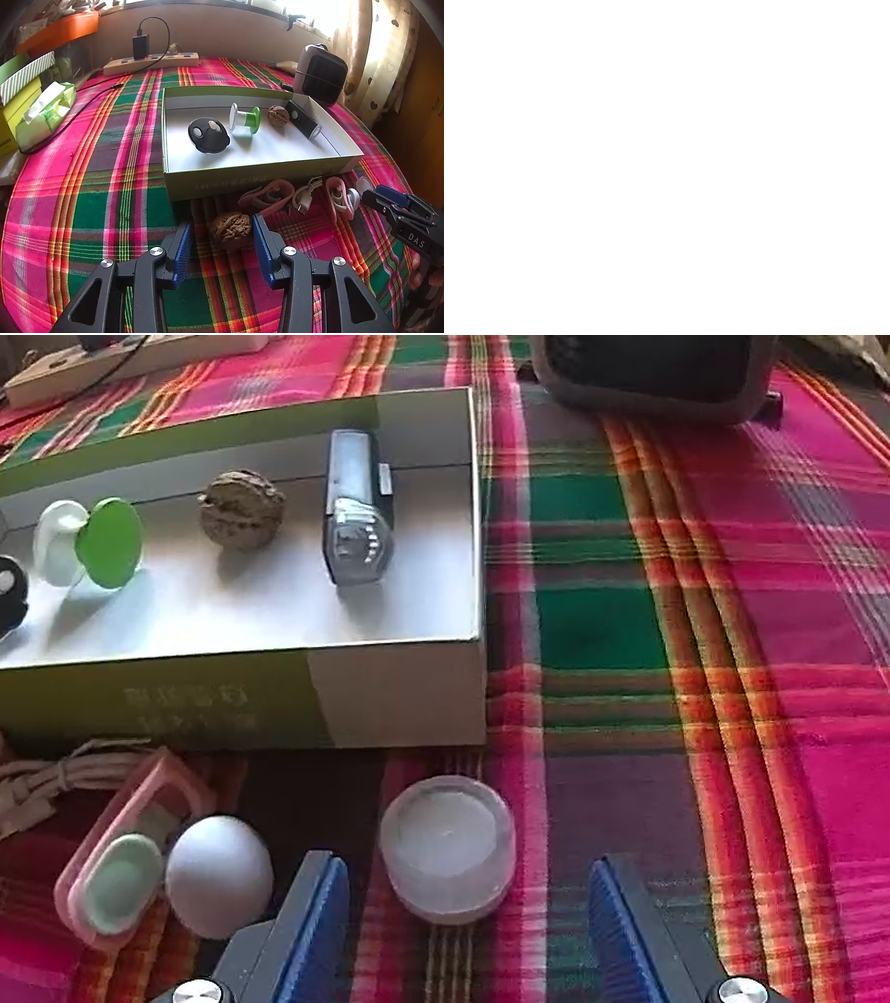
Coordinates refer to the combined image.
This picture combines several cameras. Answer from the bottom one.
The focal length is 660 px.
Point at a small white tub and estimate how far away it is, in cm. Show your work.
Pixel: (448, 848)
Edge pixels: (446, 776), (446, 926)
Size in the image = 926 - 776 = 150 px
Real size ≈ 3.1 cm
Distance from the camera = focal length * real size / size in the image = 660 * 3.1 / 150 = 13.6 cm
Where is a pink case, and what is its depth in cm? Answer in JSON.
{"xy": [128, 848], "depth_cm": 12.1}
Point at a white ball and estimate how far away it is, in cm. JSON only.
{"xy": [219, 876], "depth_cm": 11.9}
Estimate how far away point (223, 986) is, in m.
0.076
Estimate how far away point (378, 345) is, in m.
0.394
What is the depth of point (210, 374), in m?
0.388
